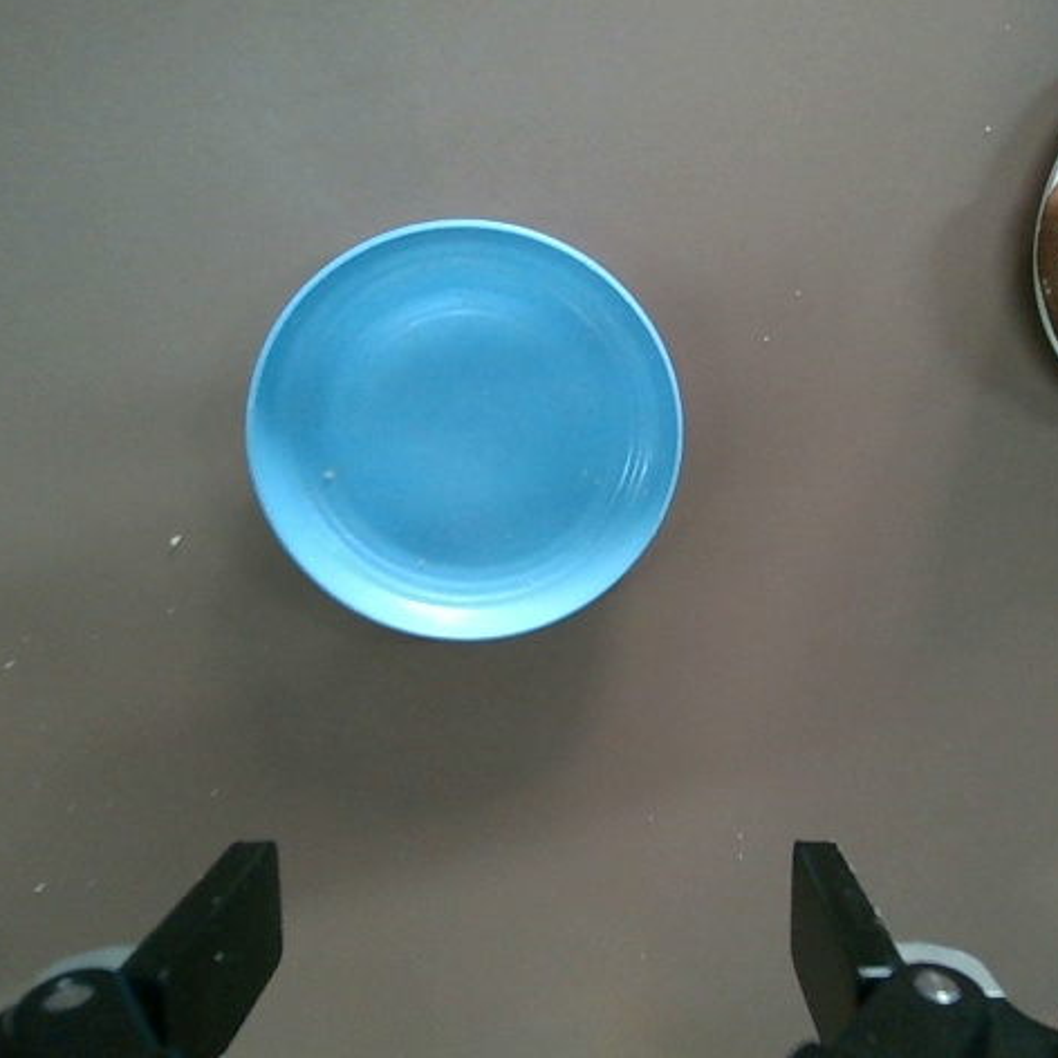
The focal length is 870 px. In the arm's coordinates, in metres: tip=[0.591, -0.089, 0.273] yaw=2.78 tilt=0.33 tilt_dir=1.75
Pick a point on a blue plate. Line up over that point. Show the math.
Blue plate: at (465, 406)
Going straight down, the gripper lands at: (471, 454)
Offset right in the image ≈ -0.002 m
Offset up in the image ≈ 0.024 m
Image right, in the arm's axes = (cos(yaw), sin(yaw)) = (cos(2.78), sin(2.78)) = (-0.935, 0.354)
Image up, in the arm's axes = (-sin(yaw), cos(yaw)) = (-0.354, -0.935)
Move = offset right × image right + offset up × image up = -0.002 × (-0.935, 0.354) + 0.024 × (-0.354, -0.935) = (-0.007, -0.023) m
Target = tip + move = (0.591, -0.089) + (-0.007, -0.023) = (0.584, -0.112) m
Length of the move = √((-0.007)² + (-0.023)²) = 0.024 m
Already lined up (within 0.02 m)? 0.024 ≥ 0.02, so no
